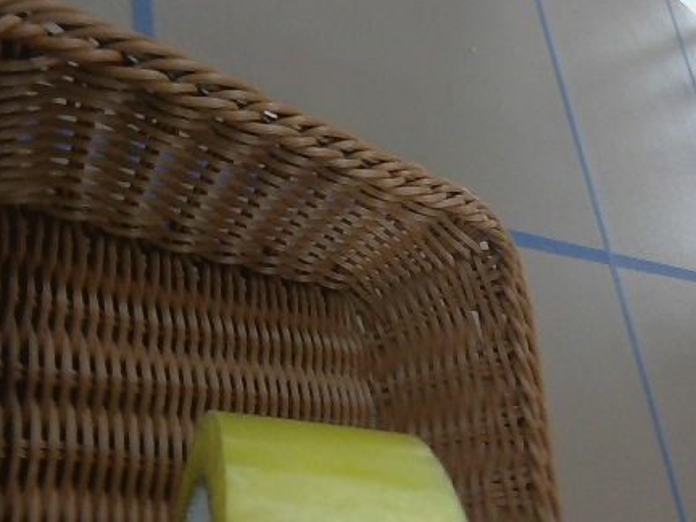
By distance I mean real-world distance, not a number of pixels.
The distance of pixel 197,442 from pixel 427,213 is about 5.4 in.
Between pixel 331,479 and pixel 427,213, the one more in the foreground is pixel 331,479.
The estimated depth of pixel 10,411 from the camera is 8.2 in.
